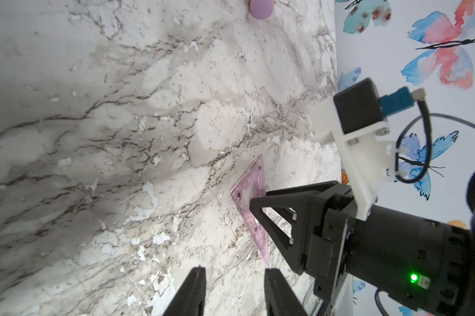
**Is the separation between the shorter pink ruler at (253, 177) and the tool tip below 22 cm?**
yes

